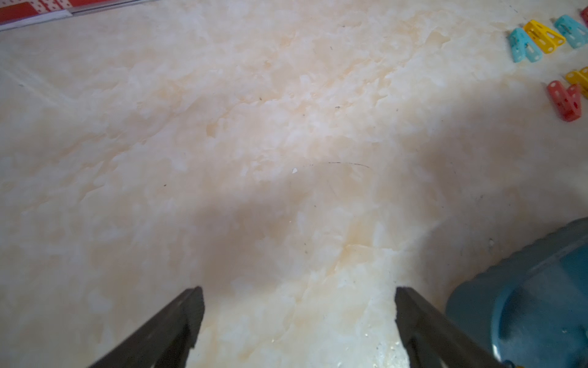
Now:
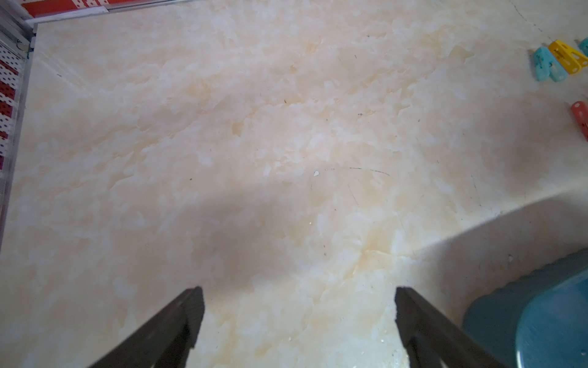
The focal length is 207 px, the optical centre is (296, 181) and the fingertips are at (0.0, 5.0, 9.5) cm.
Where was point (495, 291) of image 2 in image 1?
[477, 276]
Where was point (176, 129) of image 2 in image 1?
[148, 134]
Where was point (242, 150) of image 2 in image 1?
[218, 152]
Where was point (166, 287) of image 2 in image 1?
[143, 299]
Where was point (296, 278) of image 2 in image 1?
[277, 278]
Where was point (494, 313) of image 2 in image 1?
[475, 299]
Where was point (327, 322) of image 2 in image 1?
[310, 320]
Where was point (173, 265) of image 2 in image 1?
[151, 275]
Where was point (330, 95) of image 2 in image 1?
[306, 89]
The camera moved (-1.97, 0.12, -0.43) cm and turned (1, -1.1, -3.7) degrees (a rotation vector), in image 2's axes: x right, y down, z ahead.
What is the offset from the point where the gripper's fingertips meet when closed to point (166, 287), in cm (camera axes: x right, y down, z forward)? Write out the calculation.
In image 1: (143, 299)
Lens distortion: small
Without the rotation = (143, 299) rotated by (-1, 1.1, 3.7) degrees = (140, 292)
Shift in x = 140 - 166 = -26 px
Pixels from centre = 140 - 296 = -156 px
Depth = (focal length × move right - pixels from centre × move ahead) / shift = (207 × (-1.97) - (-156) × (-0.43)) / (-26) = (-407.79 - 67.08) / (-26) = -474.87 / (-26) = 18.3 cm
Right of the camera ≈ -11.6 cm
Down from the camera ≈ 8.8 cm
Offset = (right, down, depth) - fingertips = (-11.6, 8.8, 18.3) - (0.0, 5.0, 9.5) = (-11.6, 3.8, 8.8) cm
Between the fingers? no
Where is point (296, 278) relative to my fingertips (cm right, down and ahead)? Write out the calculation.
In image 1: (277, 278)
Lens distortion: small
Without the rotation = (277, 278) rotated by (-1, 1.1, 3.7) degrees = (274, 281)
Shift in x = 274 - 296 = -22 px
Pixels from centre = 274 - 296 = -22 px
Depth = (focal length × move right - pixels from centre × move ahead) / shift = (207 × (-1.97) - (-22) × (-0.43)) / (-22) = (-407.79 - 9.46) / (-22) = -417.25 / (-22) = 19.0 cm
Right of the camera ≈ -0.1 cm
Down from the camera ≈ 8.3 cm
Offset = (right, down, depth) - fingertips = (-0.1, 8.3, 19.0) - (0.0, 5.0, 9.5) = (-0.1, 3.3, 9.5) cm
Between the fingers? no
